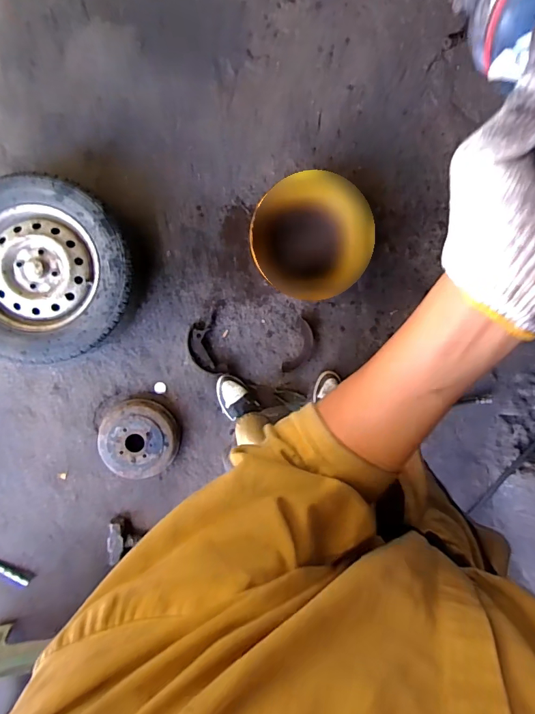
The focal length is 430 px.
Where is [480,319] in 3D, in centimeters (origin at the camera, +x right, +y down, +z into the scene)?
(11.5, -2.0, 23.3)

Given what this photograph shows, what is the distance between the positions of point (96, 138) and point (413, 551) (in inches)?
60.39

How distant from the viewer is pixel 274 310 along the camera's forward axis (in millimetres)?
1444

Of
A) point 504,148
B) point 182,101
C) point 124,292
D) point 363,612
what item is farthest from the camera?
point 182,101

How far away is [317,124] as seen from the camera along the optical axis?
1.434 metres

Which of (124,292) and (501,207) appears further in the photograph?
(124,292)

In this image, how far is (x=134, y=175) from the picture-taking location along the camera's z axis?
4.653ft

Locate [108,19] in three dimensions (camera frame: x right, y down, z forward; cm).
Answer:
(-51.8, -110.1, 140.5)

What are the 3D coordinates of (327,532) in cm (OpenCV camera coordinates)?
(4.2, 12.2, 29.9)

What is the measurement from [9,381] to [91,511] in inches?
20.27

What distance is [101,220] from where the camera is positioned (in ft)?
4.039

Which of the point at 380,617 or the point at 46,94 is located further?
the point at 46,94

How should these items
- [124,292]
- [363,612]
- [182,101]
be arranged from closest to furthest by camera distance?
1. [363,612]
2. [124,292]
3. [182,101]

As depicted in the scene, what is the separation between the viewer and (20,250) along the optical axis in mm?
1253

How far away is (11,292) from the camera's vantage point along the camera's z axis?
1.261 metres

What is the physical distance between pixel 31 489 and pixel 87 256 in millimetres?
793

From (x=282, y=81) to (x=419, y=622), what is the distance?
1577 millimetres

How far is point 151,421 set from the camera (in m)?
1.368

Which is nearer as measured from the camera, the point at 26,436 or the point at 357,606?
the point at 357,606

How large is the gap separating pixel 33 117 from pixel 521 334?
1.645 meters

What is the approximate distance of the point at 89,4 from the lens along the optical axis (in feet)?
4.506

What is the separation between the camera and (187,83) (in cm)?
140.3

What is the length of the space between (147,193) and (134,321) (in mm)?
423
